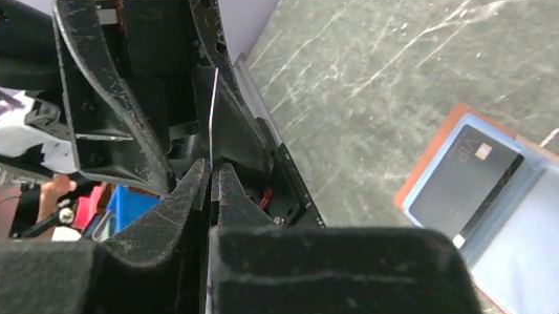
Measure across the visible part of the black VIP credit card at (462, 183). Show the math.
Real span ~ 5.1 cm
Opposite edges: (436, 166), (492, 203)
Apparent span = sqrt((492 - 436)**2 + (203 - 166)**2) = 67 px
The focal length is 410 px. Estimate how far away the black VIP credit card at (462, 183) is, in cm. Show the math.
Distance = focal length * real span / apparent span = 410 * 5.1 / 67 = 31.2 cm
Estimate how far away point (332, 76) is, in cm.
51.7
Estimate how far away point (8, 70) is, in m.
0.284
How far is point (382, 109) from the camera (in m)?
0.422
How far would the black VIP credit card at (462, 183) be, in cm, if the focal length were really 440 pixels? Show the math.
Distance = focal length * real span / apparent span = 440 * 5.1 / 67 = 33.5 cm
